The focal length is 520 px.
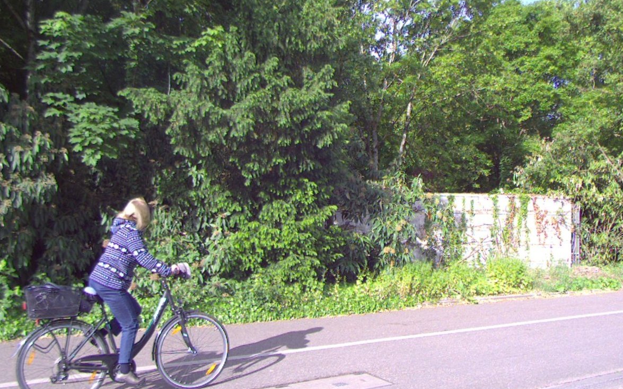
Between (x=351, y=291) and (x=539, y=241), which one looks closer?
(x=351, y=291)

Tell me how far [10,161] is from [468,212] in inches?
572

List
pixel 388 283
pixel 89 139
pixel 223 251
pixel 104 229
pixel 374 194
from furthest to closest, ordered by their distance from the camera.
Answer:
1. pixel 374 194
2. pixel 388 283
3. pixel 223 251
4. pixel 89 139
5. pixel 104 229

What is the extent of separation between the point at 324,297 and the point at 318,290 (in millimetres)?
337

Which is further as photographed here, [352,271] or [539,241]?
[539,241]

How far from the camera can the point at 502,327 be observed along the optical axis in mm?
7487

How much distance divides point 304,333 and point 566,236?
15.5 m

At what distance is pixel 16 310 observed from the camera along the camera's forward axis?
3991 mm

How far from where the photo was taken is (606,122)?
64.0 ft

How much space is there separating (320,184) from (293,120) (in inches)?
92.7

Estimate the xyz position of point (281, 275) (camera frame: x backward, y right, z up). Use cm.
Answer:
(-884, -51, -133)

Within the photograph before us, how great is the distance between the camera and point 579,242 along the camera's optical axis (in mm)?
19544

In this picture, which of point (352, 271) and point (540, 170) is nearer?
point (352, 271)

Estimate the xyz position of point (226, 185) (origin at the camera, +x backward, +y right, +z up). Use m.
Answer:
(-9.28, -1.51, 0.14)

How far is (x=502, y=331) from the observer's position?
23.7ft

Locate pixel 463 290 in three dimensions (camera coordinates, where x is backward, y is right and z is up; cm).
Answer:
(-1026, 302, -185)

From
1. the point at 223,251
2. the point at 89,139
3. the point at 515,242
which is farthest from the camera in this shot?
the point at 515,242

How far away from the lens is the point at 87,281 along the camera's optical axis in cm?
443

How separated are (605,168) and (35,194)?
61.6 ft

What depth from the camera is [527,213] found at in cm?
1875

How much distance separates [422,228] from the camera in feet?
56.3

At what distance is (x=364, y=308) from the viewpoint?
8885 mm

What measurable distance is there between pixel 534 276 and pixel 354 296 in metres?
5.13
